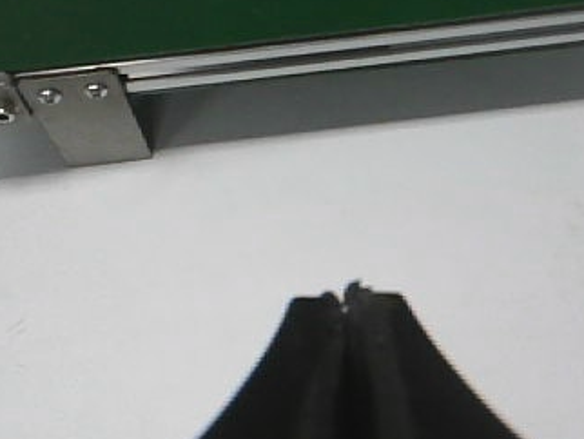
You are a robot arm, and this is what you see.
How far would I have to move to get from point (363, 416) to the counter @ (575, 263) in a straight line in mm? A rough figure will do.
275 millimetres
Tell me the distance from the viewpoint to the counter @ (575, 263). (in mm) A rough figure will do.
349 millimetres
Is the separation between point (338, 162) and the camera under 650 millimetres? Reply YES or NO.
YES
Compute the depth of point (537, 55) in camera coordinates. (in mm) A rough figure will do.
385 millimetres
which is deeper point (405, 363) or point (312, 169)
point (312, 169)
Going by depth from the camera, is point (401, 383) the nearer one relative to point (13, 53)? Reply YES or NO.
YES
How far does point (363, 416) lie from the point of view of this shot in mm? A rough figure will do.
95 millimetres
